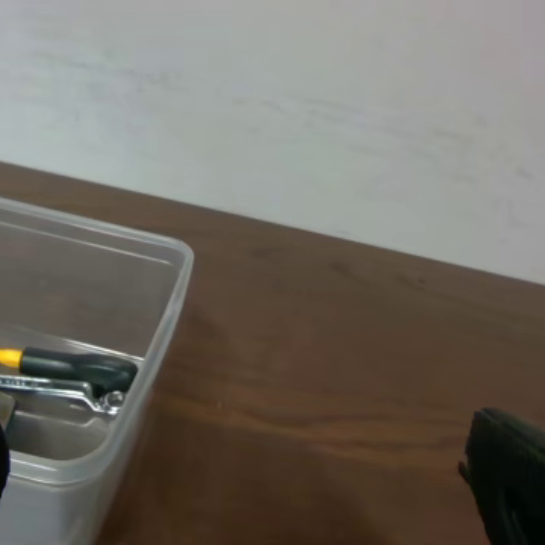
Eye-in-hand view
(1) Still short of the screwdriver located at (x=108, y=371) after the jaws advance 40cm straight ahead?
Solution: No
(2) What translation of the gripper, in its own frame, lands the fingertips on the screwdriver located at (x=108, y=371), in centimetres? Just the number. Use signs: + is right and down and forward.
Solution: [-8, 12, 19]
